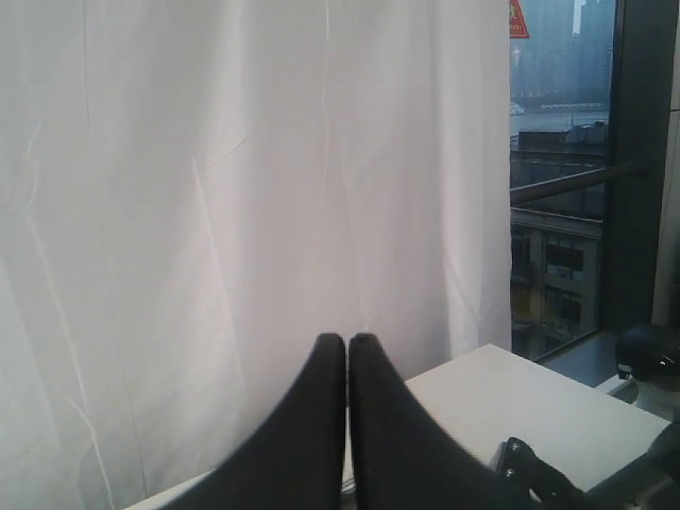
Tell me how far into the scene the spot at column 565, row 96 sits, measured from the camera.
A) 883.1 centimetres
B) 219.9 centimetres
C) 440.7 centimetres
B

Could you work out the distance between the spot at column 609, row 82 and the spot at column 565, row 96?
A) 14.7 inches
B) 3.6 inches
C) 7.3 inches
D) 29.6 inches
C

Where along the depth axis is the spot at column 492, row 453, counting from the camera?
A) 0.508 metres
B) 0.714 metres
B

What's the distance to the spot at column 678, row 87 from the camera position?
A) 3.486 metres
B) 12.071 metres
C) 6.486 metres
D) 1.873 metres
D

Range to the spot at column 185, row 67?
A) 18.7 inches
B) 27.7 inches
B

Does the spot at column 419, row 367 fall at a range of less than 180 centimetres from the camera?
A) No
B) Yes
B

